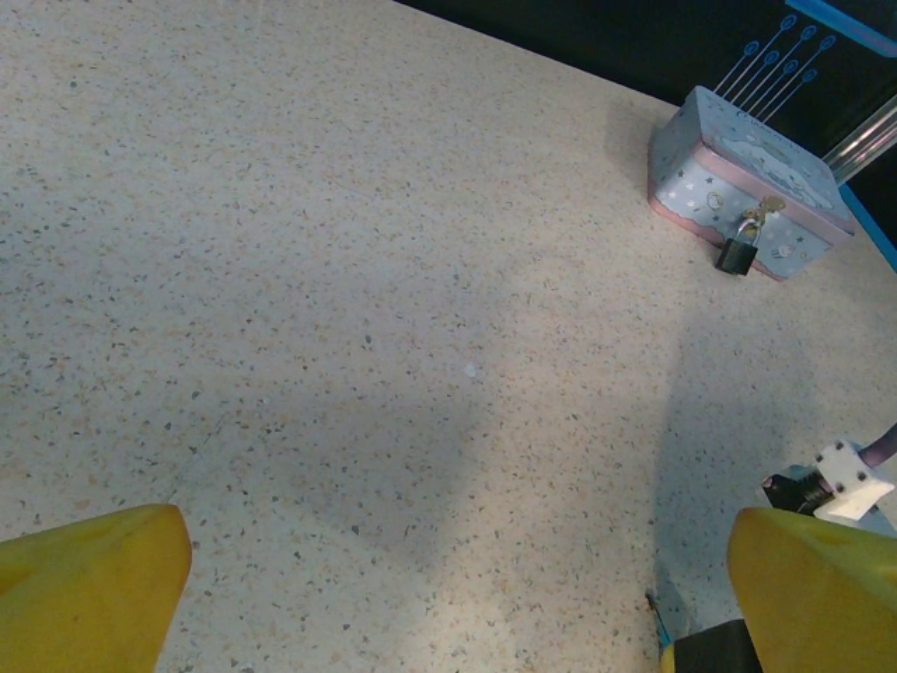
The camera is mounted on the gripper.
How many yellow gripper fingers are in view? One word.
Two
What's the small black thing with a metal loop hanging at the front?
It's a padlock.
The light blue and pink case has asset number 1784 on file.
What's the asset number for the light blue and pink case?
Asset number 1784
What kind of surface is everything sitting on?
A pale speckled surface that looks like terrazzo.
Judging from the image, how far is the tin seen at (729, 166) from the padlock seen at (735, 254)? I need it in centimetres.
~8.1 centimeters
